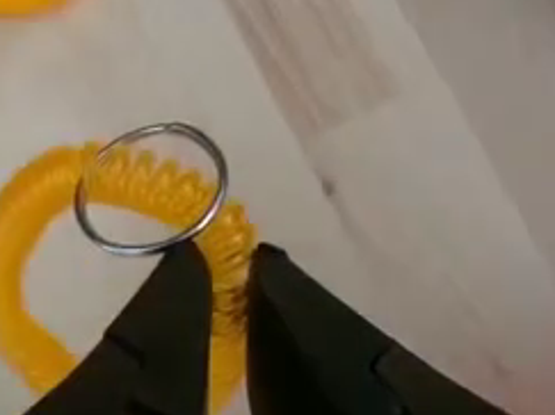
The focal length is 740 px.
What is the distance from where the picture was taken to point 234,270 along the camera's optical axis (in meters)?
0.10

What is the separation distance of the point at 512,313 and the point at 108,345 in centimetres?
15.9

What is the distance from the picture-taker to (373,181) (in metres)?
0.21

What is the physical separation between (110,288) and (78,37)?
7.1cm

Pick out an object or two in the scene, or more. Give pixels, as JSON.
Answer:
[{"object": "metal ring", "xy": [151, 188]}]

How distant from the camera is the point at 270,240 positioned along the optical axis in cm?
20.5

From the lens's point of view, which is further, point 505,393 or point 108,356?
point 505,393

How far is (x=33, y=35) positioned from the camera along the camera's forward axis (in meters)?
0.20

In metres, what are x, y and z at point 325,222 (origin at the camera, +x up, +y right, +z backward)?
(-0.004, 0.012, -0.207)

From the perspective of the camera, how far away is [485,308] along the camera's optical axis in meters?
0.21

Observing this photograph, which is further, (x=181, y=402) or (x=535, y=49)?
(x=535, y=49)

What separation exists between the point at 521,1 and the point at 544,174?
4.9cm

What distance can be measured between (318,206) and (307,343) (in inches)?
5.13

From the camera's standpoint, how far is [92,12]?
0.20 meters

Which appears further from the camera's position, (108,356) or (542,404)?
(542,404)

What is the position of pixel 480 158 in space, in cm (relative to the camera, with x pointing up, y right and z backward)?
(1.4, 5.4, -21.3)

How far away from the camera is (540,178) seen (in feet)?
0.70

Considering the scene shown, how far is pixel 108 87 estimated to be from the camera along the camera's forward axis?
20.0 centimetres
